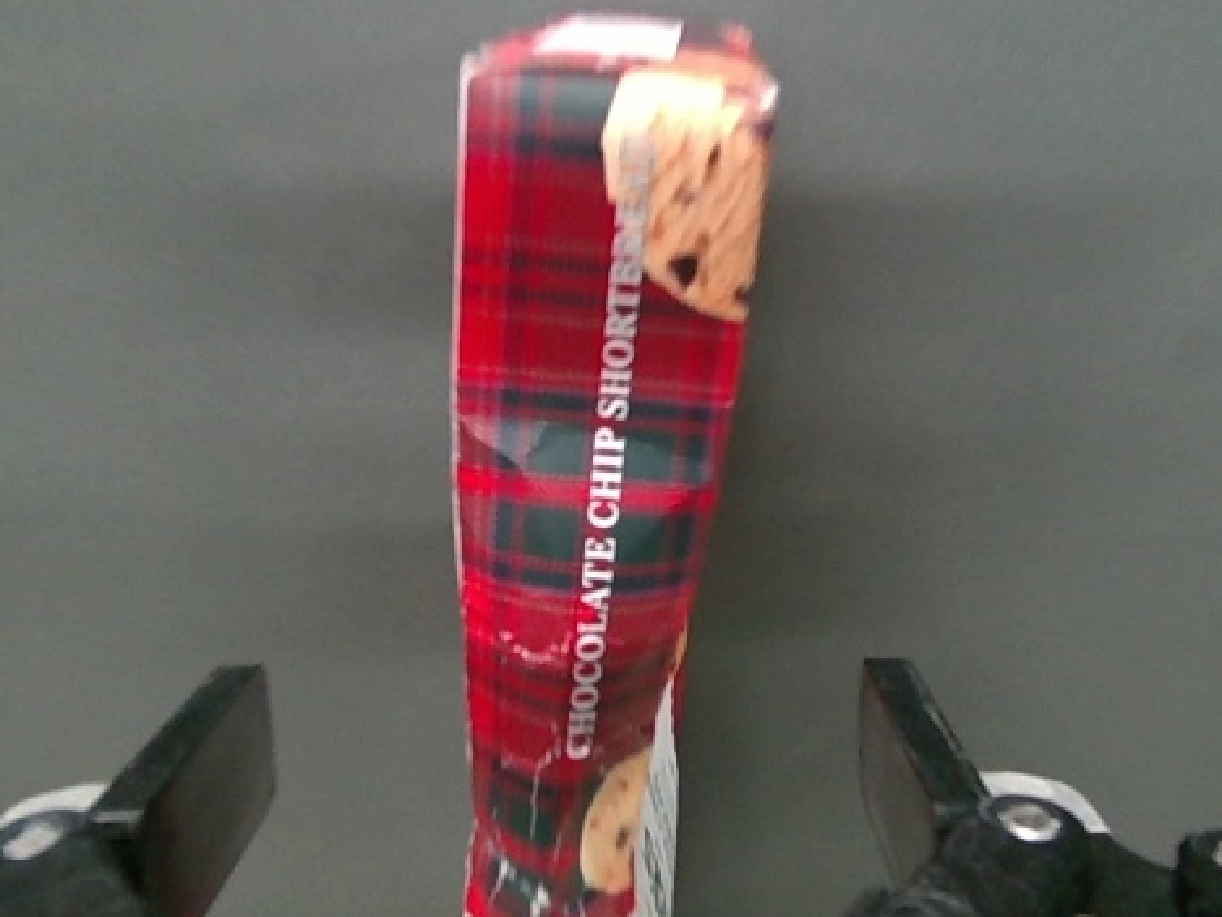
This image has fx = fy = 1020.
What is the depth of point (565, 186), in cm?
14.6
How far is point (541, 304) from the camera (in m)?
0.15
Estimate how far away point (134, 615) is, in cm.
27.3
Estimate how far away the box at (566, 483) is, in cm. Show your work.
Real span ≈ 4.4 cm
Endpoints: (452, 480), (718, 489)
Span in the image = √((718 − 452)² + (489 − 480)²) = 266 px
Depth = focal length × real span ÷ span in the image = 1020 × 4.4 ÷ 266 = 16.9 cm
